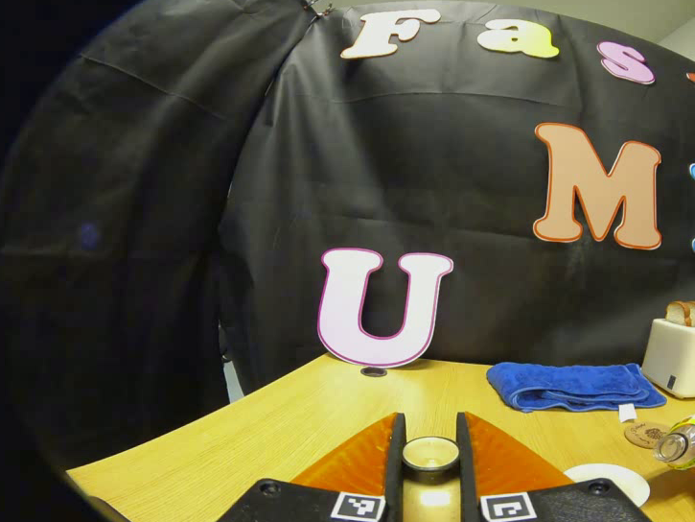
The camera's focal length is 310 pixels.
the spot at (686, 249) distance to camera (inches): 15.9
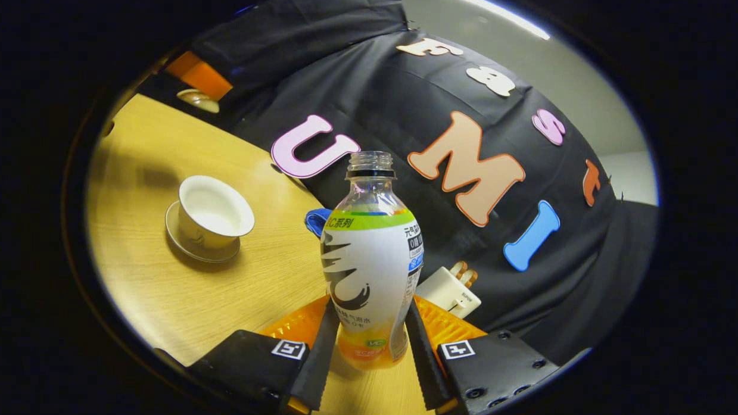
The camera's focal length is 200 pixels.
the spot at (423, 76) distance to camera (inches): 24.3
